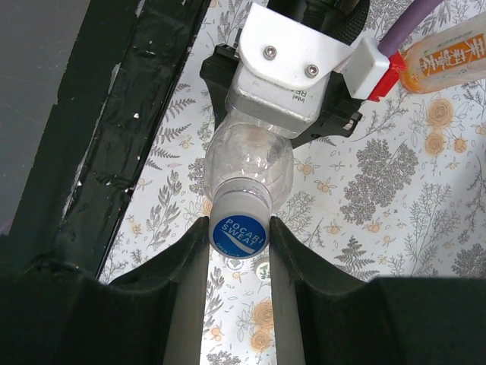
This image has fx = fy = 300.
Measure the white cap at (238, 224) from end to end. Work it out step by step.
Real size ≈ 4.0 cm
Endpoints: (236, 257), (243, 179)
Size in the image = √((243 - 236)² + (257 - 179)²) = 78 px
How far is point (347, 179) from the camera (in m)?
0.405
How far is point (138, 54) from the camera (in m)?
0.360
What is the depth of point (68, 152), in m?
0.368
